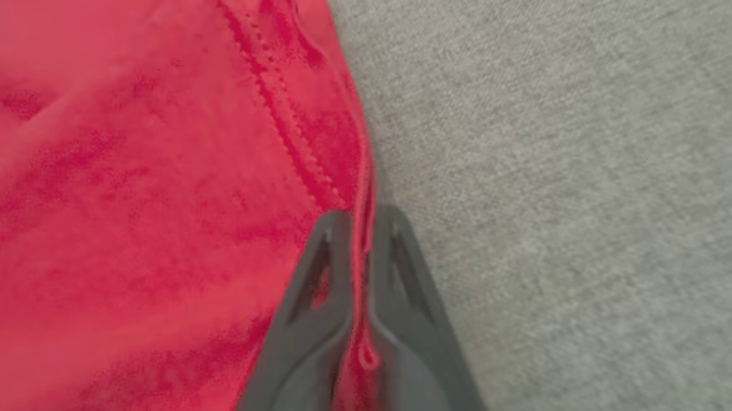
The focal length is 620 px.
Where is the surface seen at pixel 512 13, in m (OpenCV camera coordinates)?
(0.030, -0.040, 0.129)

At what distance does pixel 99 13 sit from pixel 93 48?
0.062 ft

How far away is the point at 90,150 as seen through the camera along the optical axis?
0.424 ft

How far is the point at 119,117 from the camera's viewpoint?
5.11 inches

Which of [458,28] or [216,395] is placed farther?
[458,28]

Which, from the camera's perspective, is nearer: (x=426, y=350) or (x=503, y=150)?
(x=426, y=350)

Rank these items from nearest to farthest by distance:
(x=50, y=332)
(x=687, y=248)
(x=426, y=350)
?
(x=426, y=350) < (x=687, y=248) < (x=50, y=332)

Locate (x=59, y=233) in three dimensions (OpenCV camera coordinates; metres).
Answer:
(-0.064, 0.006, 0.126)

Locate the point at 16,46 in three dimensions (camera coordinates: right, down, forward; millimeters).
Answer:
(-103, -46, 174)

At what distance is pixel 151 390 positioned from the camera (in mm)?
104

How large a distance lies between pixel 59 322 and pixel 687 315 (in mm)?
108

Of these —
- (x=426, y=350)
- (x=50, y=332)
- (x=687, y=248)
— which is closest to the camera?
(x=426, y=350)

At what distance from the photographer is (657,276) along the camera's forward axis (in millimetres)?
93

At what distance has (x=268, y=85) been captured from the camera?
126 mm

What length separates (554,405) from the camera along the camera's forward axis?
0.089 m

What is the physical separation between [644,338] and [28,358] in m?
0.105

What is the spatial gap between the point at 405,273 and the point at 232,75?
0.067 m

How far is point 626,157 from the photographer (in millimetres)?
104

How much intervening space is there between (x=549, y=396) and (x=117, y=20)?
14.8 centimetres

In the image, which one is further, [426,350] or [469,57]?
[469,57]

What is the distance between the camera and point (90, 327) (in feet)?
0.380

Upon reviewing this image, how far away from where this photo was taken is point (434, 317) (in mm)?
76
